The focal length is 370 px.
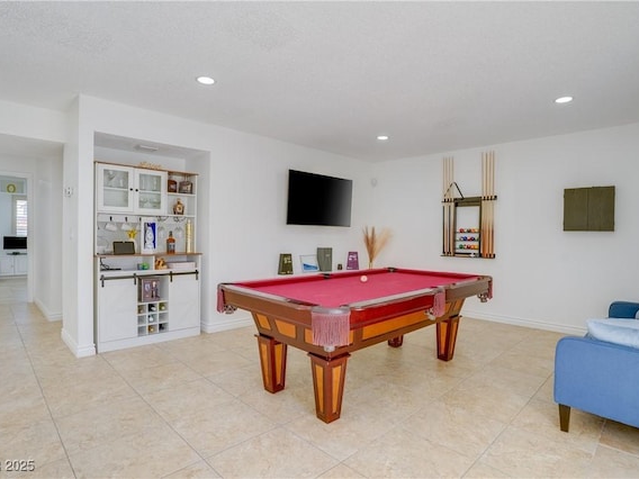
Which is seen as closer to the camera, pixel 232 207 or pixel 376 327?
pixel 376 327

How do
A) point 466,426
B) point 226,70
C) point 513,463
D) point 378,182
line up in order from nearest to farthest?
point 513,463, point 466,426, point 226,70, point 378,182

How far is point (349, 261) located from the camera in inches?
244

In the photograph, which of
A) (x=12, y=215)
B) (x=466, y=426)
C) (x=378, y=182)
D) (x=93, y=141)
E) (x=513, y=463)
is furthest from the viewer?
(x=12, y=215)

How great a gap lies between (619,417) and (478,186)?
3794 millimetres

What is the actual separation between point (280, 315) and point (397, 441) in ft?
3.37

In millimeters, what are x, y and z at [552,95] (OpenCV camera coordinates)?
(2127, -1315, 3286)

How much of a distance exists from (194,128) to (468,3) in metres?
3.32

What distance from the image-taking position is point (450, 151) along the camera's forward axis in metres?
5.60

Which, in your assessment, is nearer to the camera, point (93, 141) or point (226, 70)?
point (226, 70)

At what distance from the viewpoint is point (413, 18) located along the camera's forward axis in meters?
2.18

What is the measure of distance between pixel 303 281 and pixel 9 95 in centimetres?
337

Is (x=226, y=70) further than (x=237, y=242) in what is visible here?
No

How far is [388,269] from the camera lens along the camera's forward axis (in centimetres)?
431

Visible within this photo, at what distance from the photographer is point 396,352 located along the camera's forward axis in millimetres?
3839

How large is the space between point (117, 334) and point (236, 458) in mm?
2552

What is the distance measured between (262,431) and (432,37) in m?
2.74

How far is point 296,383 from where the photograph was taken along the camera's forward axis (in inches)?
119

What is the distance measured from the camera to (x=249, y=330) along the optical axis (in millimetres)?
4761

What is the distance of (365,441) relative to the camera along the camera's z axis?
7.17 feet

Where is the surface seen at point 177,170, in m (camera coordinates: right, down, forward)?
(-1.89, -0.92, 4.97)

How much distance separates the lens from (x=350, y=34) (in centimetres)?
238

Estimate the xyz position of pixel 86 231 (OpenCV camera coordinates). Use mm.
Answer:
(-2313, -83, 3731)
